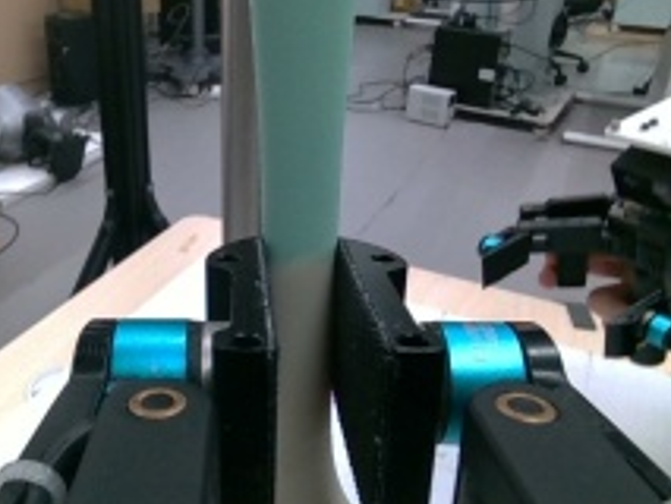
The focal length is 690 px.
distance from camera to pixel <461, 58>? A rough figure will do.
333 cm
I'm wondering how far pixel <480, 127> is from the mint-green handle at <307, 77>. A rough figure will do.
340 cm
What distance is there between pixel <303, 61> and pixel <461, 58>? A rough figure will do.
341 cm
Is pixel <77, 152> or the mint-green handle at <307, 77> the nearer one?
the mint-green handle at <307, 77>
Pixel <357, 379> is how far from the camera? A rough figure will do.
9 cm
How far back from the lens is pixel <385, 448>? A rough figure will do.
8 cm
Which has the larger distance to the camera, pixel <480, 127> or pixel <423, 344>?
pixel <480, 127>
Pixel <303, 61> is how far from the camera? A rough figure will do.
9 cm
